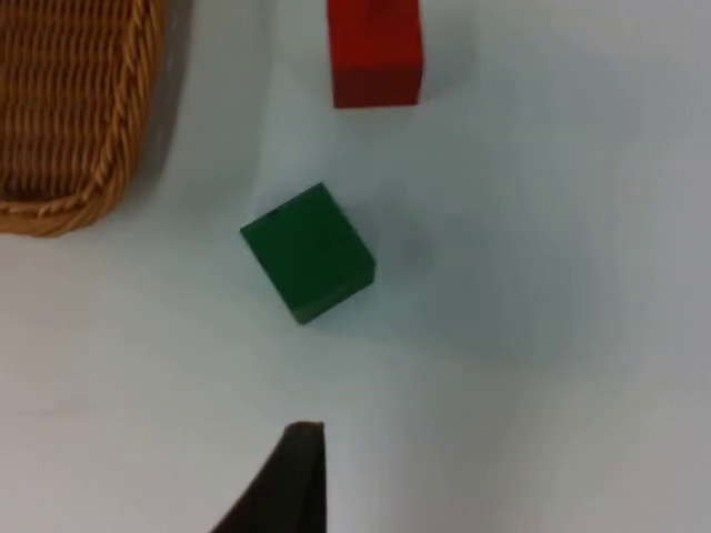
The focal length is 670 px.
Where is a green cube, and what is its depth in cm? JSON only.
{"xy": [308, 253], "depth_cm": 33.0}
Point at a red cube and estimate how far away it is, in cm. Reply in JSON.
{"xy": [376, 50], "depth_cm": 35.3}
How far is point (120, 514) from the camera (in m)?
0.35
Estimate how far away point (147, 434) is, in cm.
35.6
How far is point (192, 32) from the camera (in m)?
0.41
